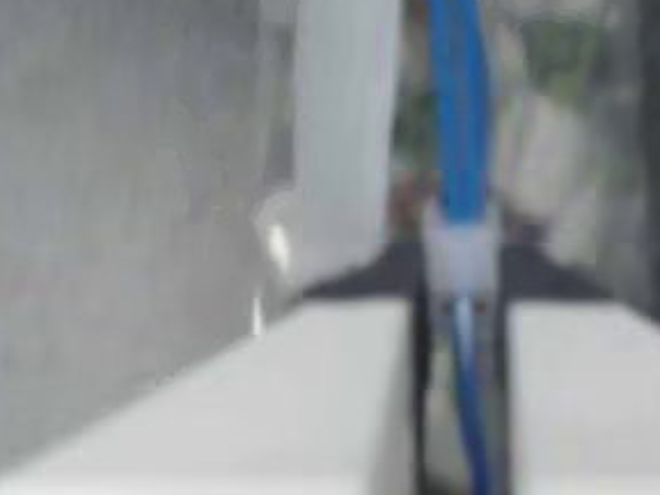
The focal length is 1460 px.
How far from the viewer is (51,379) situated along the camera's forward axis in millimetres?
298

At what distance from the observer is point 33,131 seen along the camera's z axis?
0.31 metres

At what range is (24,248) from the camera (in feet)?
1.00

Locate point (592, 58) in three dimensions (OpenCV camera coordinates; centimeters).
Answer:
(5.8, -4.2, 31.8)

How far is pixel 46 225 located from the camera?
0.30 metres

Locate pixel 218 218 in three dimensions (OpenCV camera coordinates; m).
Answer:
(-0.023, -0.006, 0.307)

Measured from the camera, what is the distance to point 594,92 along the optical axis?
316 mm

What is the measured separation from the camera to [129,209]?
1.006 feet

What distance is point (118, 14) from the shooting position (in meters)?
0.32

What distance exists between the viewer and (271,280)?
11.95 inches

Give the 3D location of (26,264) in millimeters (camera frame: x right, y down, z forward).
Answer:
(-62, 3, 303)

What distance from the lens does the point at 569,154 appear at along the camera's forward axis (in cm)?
31.3
